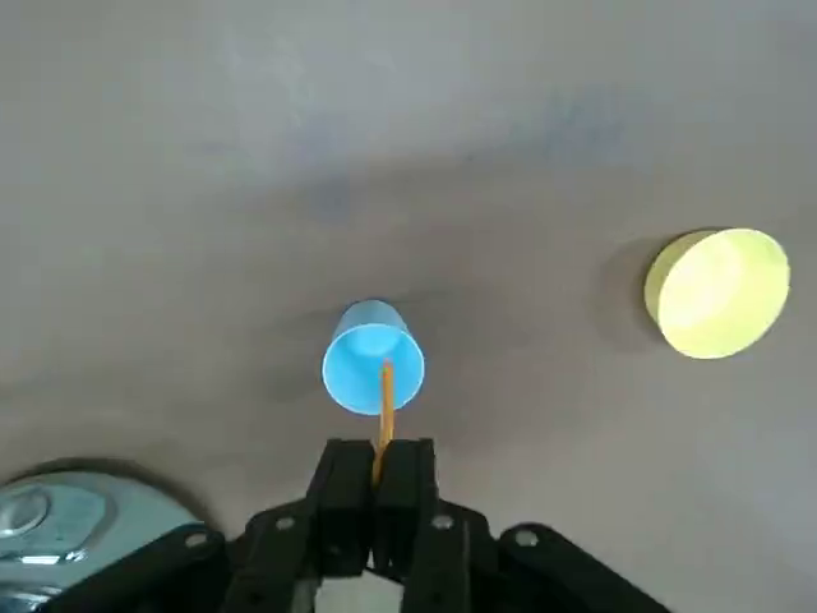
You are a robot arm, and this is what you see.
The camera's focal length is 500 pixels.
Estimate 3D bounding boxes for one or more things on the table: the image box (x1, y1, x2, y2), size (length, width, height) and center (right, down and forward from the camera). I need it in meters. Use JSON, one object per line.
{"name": "blue cup", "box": [322, 300, 425, 415], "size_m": [0.077, 0.074, 0.076], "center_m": [-0.031, 0.035, 0.412]}
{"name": "yellow cup", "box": [645, 229, 790, 359], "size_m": [0.118, 0.114, 0.045], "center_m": [0.271, -0.015, 0.443]}

